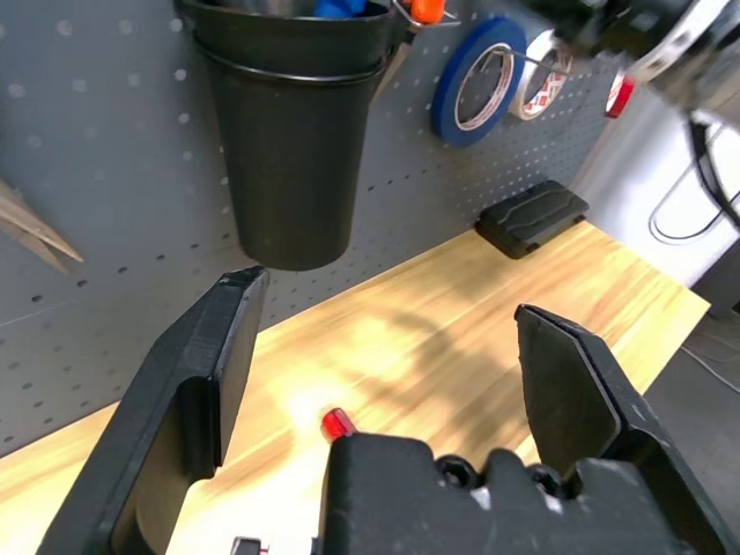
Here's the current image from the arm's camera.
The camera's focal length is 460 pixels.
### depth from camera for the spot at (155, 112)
24.1 centimeters

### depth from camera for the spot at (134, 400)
7.4 centimeters

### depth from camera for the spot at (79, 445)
34.8 centimeters

